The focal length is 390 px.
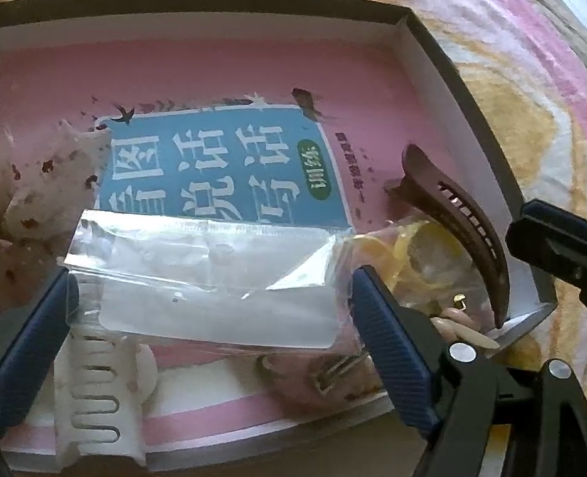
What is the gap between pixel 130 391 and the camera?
10.5 centimetres

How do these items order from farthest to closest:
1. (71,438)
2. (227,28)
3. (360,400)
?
(227,28) → (360,400) → (71,438)

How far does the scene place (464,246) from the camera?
17.9cm

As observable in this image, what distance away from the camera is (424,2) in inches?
13.10

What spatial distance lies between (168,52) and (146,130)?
2.35 inches

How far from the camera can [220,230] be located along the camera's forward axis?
0.392 feet

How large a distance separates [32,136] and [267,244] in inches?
5.37

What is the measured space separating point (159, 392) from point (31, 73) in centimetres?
18.4

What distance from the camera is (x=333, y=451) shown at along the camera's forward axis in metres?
0.153

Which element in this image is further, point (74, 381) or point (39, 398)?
point (39, 398)

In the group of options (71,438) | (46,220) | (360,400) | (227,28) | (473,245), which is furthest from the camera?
(227,28)

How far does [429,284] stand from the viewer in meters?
0.175

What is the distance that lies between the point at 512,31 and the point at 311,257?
18.05 inches

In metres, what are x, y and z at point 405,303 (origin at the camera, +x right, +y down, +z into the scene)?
(0.051, 0.030, 0.170)

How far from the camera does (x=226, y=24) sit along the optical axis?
0.691ft

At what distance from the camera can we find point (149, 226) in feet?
0.373

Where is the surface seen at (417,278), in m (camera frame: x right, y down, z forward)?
(0.058, 0.020, 0.174)

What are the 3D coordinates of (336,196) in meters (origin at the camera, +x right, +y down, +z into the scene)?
(0.022, -0.021, 0.198)

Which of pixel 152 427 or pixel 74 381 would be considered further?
pixel 152 427

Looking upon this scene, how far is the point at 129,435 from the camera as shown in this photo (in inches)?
3.83

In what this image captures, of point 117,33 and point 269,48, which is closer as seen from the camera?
point 117,33

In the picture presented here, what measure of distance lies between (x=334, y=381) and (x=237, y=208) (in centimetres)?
8.9

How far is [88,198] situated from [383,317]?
10.8 cm
